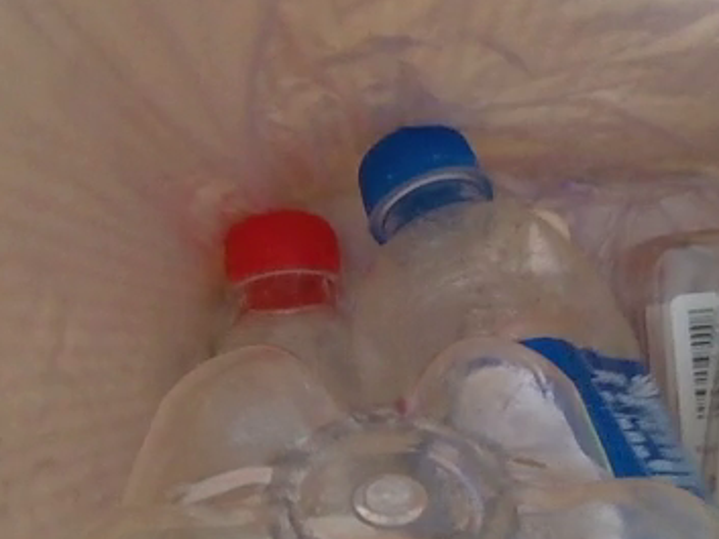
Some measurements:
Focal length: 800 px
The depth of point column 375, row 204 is 20 cm.
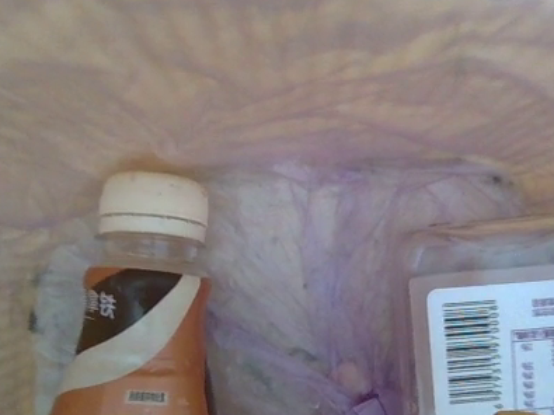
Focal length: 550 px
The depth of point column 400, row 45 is 9 cm.
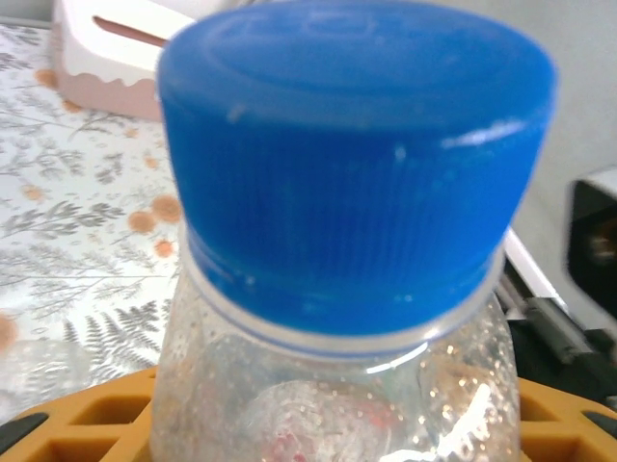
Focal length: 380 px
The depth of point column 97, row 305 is 36 cm.
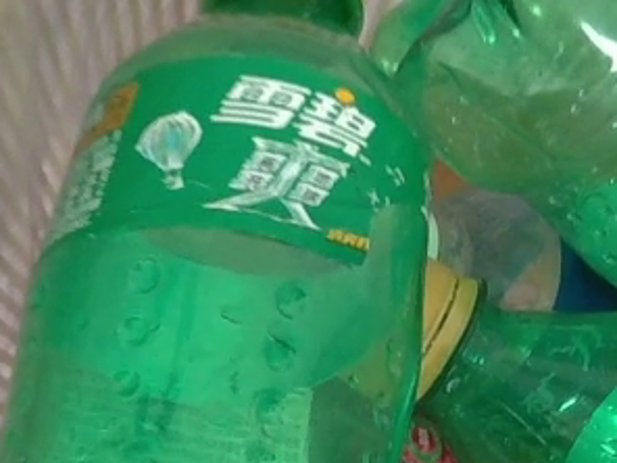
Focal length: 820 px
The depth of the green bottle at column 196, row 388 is 11 cm.
